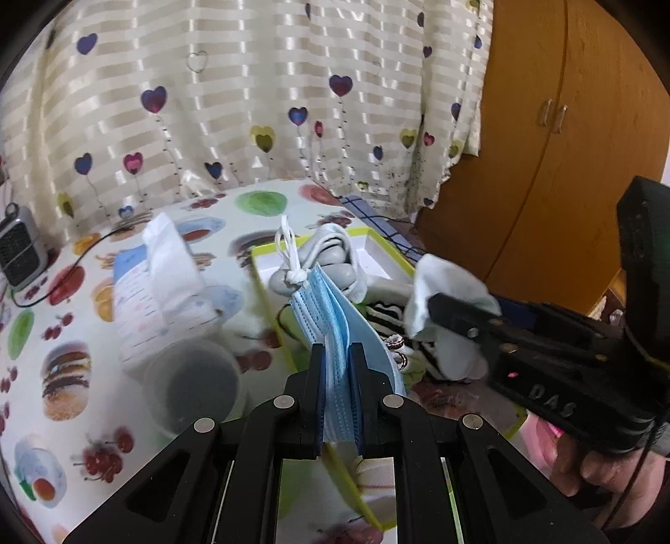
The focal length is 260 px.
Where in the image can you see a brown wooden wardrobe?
(565, 125)

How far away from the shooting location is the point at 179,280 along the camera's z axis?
15.4 cm

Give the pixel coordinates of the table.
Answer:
(104, 418)

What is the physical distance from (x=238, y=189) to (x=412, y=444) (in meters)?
0.493

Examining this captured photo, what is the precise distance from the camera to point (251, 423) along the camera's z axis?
0.219 ft

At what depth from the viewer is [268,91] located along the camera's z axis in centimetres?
44.4

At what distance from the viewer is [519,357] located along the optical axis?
0.245 feet

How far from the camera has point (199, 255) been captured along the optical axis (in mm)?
302

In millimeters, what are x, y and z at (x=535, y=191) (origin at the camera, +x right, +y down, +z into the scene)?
(629, -291, 588)

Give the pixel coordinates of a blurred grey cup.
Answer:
[192,385]

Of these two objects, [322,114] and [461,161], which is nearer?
[322,114]

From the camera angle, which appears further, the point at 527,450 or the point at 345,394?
the point at 527,450

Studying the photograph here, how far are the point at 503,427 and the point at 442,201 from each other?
92.4cm

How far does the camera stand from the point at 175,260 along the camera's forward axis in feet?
0.549

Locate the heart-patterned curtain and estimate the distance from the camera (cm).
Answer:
(251,104), 45.8 cm

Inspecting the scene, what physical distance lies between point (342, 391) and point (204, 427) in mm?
60

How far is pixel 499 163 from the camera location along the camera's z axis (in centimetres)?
66.2

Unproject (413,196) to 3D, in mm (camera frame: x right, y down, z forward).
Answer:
(301, -334, 906)

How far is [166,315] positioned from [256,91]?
538mm

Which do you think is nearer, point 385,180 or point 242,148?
point 242,148

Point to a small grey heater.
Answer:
[19, 251]

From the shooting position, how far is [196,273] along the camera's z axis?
0.158 m

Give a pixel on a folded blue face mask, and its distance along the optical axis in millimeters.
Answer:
[331, 326], 114 millimeters
